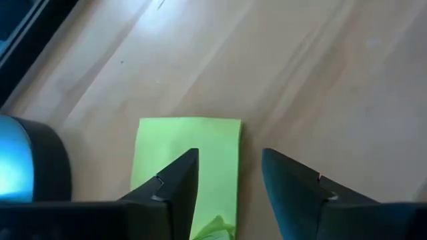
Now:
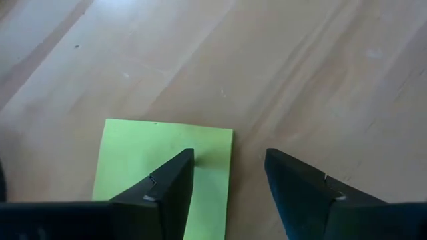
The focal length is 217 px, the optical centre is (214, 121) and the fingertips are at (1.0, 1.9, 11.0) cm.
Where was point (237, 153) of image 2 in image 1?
[249, 139]
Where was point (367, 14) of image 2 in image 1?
[363, 9]
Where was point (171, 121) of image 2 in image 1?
[193, 115]
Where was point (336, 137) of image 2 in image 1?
[336, 122]
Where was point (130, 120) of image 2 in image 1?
[159, 117]
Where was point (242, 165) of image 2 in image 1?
[254, 150]
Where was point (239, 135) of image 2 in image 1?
[249, 124]
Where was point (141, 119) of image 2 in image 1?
[170, 115]
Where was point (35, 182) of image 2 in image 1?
[91, 174]
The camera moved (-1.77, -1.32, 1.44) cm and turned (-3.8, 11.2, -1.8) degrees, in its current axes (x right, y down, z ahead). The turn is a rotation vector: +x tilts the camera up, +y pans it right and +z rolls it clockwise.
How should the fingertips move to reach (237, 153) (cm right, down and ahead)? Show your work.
Same point in image 1: (249, 139)
Lens distortion: small
Corrected for the turn = (249, 139) rotated by (3.8, -11.2, 1.8) degrees = (206, 125)
Disparity in x = 206 - 237 = -31 px
Pixels from centre = 206 - 214 = -8 px
Depth = (focal length · move right - pixels from centre · move ahead) / disparity = (217 · (-1.77) - (-8) · 1.44) / (-31) = (-384.09 - (-11.52)) / (-31) = -372.57 / (-31) = 12.0 cm
Right of the camera = (x - centre x) · depth / focal length = (237 - 214) · 12.0 / 217 = 1.3 cm
Down from the camera = (y - centre y) · depth / focal length = (153 - 121) · 12.0 / 217 = 1.8 cm
Offset = (right, down, depth) - fingertips = (1.3, 1.8, 12.0) - (1.0, 1.9, 11.0) = (0.3, -0.1, 1.0) cm
If I closed now, would that point be between the fingertips? maybe
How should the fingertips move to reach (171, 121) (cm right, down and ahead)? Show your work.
Same point in image 1: (193, 115)
Lens distortion: small
Corrected for the turn = (193, 115) rotated by (3.8, -11.2, 1.8) degrees = (149, 99)
Disparity in x = 149 - 171 = -22 px
Pixels from centre = 149 - 214 = -65 px
Depth = (focal length · move right - pixels from centre · move ahead) / disparity = (217 · (-1.77) - (-65) · 1.44) / (-22) = (-384.09 - (-93.6)) / (-22) = -290.49 / (-22) = 13.2 cm
Right of the camera = (x - centre x) · depth / focal length = (171 - 214) · 13.2 / 217 = -2.6 cm
Down from the camera = (y - centre y) · depth / focal length = (121 - 121) · 13.2 / 217 = 0.0 cm
Offset = (right, down, depth) - fingertips = (-2.6, 0.0, 13.2) - (1.0, 1.9, 11.0) = (-3.6, -1.9, 2.2) cm
If I closed now, would that point be between the fingertips? no
